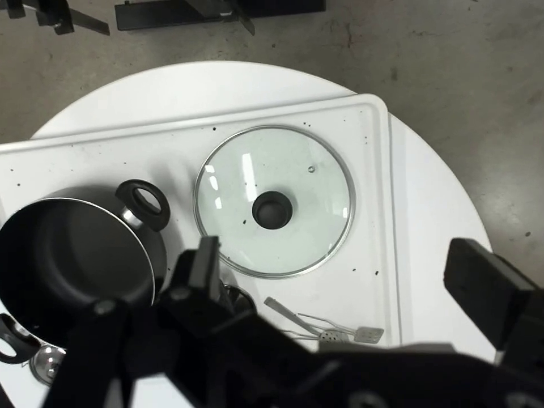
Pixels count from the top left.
Operator: What's the depth of the spot at pixel x=520, y=62 in this frame in metres? Round it.
Robot: 1.23
Operator: Point to the table, then give the depth in metres.
Robot: x=427, y=215, 0.63 meters
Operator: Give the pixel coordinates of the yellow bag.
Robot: No yellow bag in this image.
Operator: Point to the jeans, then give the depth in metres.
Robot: No jeans in view.
Operator: Can you see the tray? True or false?
Robot: True.
